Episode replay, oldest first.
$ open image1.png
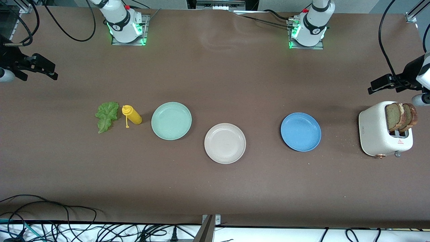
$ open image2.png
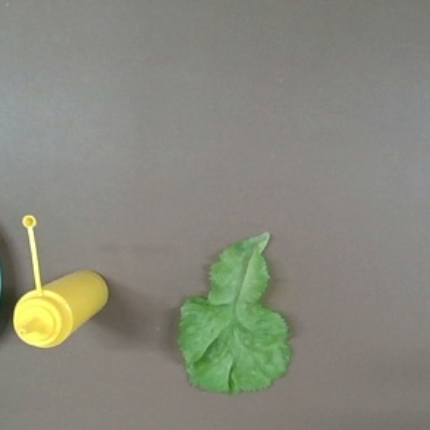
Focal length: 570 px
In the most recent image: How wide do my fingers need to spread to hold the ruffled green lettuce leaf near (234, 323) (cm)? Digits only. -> 9.7
